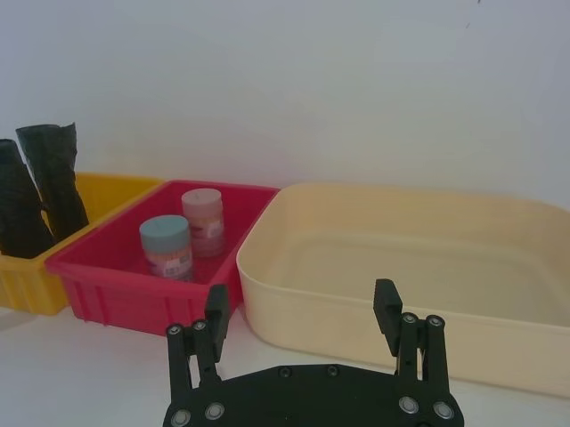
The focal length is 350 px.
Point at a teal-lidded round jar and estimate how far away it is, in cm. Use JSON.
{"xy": [165, 235], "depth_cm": 35.0}
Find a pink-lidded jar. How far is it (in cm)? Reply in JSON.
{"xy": [202, 206], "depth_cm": 42.2}
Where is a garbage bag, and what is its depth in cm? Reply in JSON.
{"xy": [48, 144], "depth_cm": 42.9}
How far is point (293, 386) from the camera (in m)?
0.11
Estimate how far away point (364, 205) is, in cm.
49.7
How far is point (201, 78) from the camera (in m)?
0.51
